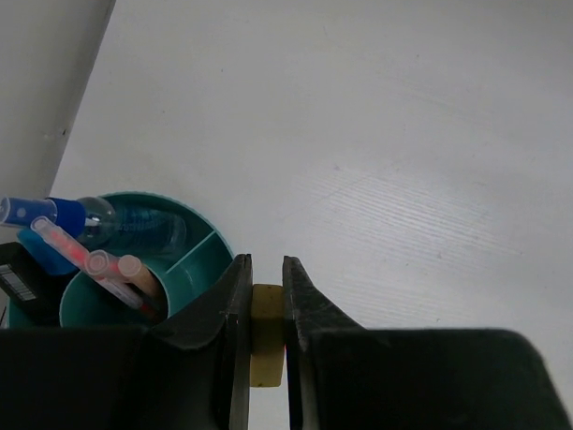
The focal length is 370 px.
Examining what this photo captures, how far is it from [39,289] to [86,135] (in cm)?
16.9

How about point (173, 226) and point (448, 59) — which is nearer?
point (173, 226)

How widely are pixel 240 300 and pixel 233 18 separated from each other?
34.8cm

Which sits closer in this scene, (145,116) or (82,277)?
(82,277)

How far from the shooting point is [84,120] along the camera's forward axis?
337mm

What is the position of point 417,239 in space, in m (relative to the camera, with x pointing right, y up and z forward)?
(0.127, -0.024, 0.357)

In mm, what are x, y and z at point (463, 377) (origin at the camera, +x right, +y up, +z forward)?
(15, -14, 31)

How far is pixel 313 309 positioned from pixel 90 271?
14.5 centimetres

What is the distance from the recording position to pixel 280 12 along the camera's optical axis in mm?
371

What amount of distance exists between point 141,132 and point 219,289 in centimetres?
28.0

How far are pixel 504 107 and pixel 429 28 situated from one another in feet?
0.374

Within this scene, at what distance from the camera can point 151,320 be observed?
26.4cm

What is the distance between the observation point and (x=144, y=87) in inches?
13.63

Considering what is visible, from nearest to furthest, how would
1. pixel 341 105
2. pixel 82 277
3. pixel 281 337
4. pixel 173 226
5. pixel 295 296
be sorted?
pixel 295 296, pixel 281 337, pixel 82 277, pixel 173 226, pixel 341 105

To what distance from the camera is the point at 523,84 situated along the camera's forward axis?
390 millimetres

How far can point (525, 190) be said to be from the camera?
0.375 metres

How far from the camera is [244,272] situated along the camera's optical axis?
0.121m

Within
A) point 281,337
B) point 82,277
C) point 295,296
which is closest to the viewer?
point 295,296

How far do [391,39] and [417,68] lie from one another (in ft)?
0.131

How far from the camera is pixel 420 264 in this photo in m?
0.354

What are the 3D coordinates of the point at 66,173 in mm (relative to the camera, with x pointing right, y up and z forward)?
(-199, 37, 329)

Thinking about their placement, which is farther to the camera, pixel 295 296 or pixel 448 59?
pixel 448 59

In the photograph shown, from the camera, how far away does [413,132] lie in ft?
1.214
